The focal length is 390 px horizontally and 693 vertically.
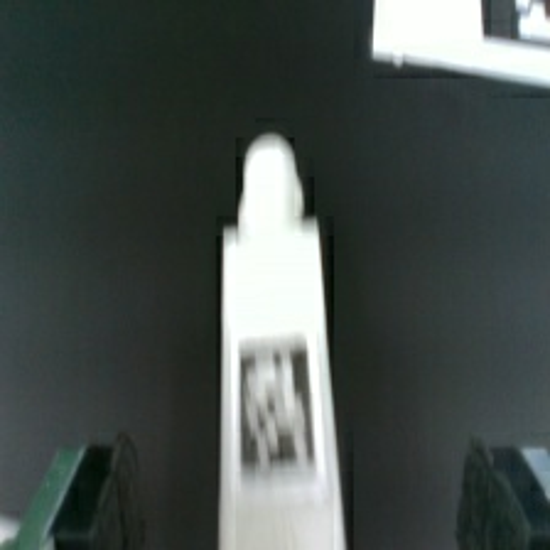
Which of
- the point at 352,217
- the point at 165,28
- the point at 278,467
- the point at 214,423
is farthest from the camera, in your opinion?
the point at 165,28

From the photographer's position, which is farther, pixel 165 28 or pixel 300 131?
pixel 165 28

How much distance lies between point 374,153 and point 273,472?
10.2 cm

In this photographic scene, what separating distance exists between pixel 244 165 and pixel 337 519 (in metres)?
0.10

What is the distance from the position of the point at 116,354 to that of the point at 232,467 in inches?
2.69

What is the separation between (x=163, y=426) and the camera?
135mm

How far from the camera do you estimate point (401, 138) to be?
17.2cm

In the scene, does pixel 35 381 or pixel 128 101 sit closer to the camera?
pixel 35 381

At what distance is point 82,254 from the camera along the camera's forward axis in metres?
0.16

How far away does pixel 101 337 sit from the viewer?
0.15 metres

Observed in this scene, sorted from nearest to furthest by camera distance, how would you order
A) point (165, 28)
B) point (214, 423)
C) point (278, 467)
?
1. point (278, 467)
2. point (214, 423)
3. point (165, 28)

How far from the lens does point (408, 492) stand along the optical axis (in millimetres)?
124

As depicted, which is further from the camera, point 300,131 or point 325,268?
point 300,131

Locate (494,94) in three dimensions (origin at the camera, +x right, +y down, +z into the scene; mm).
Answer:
(98, -45, 177)

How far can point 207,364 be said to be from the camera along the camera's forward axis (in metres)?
0.14

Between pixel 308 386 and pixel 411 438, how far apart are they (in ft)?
0.15

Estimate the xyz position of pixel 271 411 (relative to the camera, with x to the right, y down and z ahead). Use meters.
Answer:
(-0.002, 0.021, 0.103)

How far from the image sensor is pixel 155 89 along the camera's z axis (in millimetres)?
189

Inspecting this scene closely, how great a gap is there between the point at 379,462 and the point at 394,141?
0.271 feet

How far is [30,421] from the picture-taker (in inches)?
5.45

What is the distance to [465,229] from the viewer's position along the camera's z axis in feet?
0.51

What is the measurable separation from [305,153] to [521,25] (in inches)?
4.54

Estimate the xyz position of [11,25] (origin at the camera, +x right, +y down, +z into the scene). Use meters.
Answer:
(-0.145, -0.075, 0.210)
